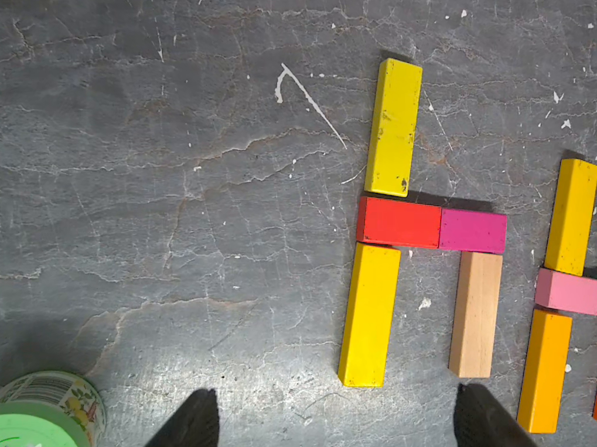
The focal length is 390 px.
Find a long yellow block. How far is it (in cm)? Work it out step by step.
Pixel: (376, 259)
Edge pixels: (347, 313), (391, 319)
Apparent span = sqrt((391 - 347)^2 + (319 - 313)^2) = 44 px
Physical span: about 3.2 cm
Depth = focal length * physical span / apparent span = 390 * 3.2 / 44 = 28.4 cm
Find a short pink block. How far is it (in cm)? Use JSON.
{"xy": [567, 293], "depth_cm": 32.7}
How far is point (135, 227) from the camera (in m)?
0.236
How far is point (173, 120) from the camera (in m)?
0.243
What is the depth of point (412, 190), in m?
0.296
